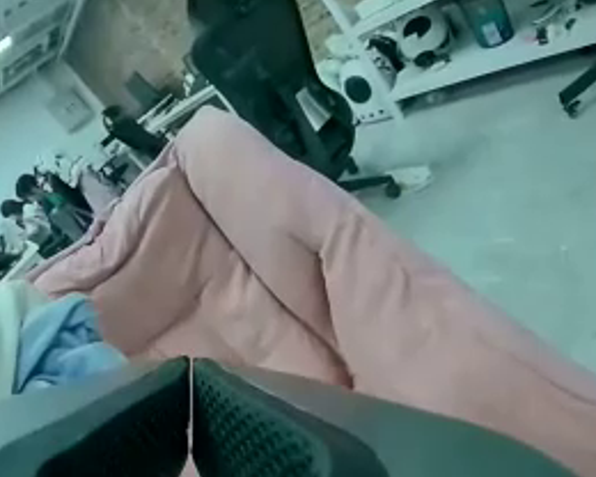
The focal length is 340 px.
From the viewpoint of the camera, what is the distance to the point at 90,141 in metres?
4.024

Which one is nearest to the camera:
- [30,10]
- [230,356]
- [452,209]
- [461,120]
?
[230,356]

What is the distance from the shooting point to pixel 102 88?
164.16 inches

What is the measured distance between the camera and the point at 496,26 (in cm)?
150.1

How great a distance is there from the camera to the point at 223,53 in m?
1.001

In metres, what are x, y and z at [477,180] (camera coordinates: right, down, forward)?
(0.716, -0.213, 1.359)

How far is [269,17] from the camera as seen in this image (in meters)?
1.047

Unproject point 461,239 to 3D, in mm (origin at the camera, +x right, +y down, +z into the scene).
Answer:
(571, 11, 1223)

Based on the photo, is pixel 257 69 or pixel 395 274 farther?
pixel 257 69

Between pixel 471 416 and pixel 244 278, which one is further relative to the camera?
pixel 244 278

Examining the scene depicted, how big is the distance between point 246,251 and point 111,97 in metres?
4.965

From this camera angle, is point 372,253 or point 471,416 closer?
point 471,416

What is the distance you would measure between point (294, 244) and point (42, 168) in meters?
2.249

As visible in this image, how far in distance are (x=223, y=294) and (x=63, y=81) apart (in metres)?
4.973

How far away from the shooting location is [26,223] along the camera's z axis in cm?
257.4

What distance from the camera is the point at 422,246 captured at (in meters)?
1.303

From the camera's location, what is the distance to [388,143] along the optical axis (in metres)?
1.920

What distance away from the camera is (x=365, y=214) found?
0.466m

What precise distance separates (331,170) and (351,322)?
0.939 meters

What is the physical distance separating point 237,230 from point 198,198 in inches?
3.95

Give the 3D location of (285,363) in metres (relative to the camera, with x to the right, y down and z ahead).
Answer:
(-0.015, 0.196, 0.545)

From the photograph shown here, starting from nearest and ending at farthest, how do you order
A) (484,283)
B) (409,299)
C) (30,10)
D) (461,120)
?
(409,299), (484,283), (461,120), (30,10)

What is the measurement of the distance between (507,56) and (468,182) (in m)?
0.697
